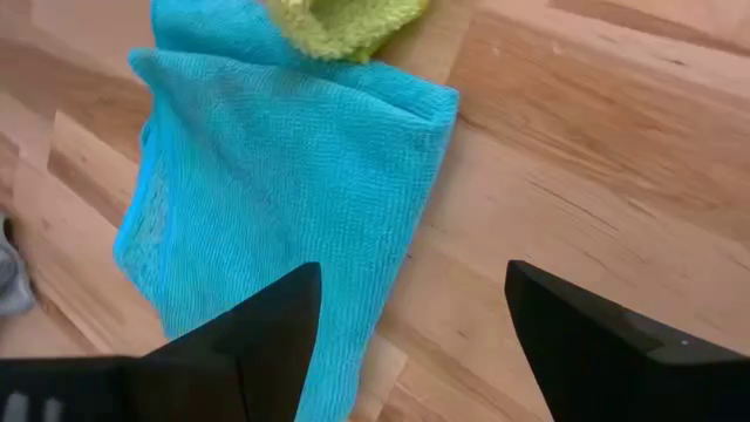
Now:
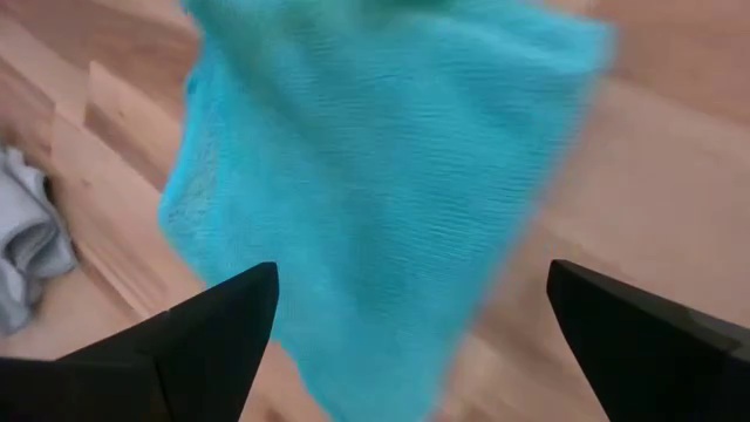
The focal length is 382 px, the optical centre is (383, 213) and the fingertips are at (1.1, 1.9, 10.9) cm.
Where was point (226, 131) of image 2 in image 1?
[174, 172]
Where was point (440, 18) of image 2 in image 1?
[337, 81]
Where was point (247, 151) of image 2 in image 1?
[191, 190]
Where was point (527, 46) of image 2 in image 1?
[398, 106]
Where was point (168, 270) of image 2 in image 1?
[124, 300]
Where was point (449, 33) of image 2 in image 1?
[341, 95]
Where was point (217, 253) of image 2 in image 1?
[169, 281]
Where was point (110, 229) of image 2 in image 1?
[70, 265]
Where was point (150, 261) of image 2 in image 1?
[107, 294]
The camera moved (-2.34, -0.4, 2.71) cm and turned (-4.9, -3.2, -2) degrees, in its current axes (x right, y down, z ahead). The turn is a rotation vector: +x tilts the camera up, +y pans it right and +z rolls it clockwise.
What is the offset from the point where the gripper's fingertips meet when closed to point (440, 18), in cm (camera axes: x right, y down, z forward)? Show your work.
Match in image 1: (337, 81)
Lens distortion: small
With the camera's turn undone = (337, 81) rotated by (4.9, 3.2, 2) degrees = (363, 43)
Shift in x = 363 - 440 = -77 px
Pixels from centre = 363 - 383 = -20 px
Depth = (focal length * move right - pixels from centre * move ahead) / shift = (382 * (-2.34) - (-20) * 2.71) / (-77) = (-893.88 - (-54.2)) / (-77) = -839.68 / (-77) = 10.9 cm
Right of the camera = (x - centre x) * depth / focal length = (440 - 383) * 10.9 / 382 = 1.6 cm
Down from the camera = (y - centre y) * depth / focal length = (18 - 213) * 10.9 / 382 = -5.6 cm
Offset = (right, down, depth) - fingertips = (1.6, -5.6, 10.9) - (1.1, 1.9, 10.9) = (0.5, -7.5, 0.0) cm
Between the fingers? no
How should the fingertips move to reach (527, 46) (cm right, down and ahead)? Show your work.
Match in image 1: (398, 106)
Lens distortion: small
With the camera's turn undone = (398, 106) rotated by (4.9, 3.2, 2) degrees = (425, 70)
Shift in x = 425 - 527 = -102 px
Pixels from centre = 425 - 383 = 42 px
Depth = (focal length * move right - pixels from centre * move ahead) / shift = (382 * (-2.34) - 42 * 2.71) / (-102) = (-893.88 - 113.82) / (-102) = -1007.7 / (-102) = 9.9 cm
Right of the camera = (x - centre x) * depth / focal length = (527 - 383) * 9.9 / 382 = 3.7 cm
Down from the camera = (y - centre y) * depth / focal length = (46 - 213) * 9.9 / 382 = -4.3 cm
Offset = (right, down, depth) - fingertips = (3.7, -4.3, 9.9) - (1.1, 1.9, 10.9) = (2.6, -6.2, -1.0) cm
Between the fingers? no
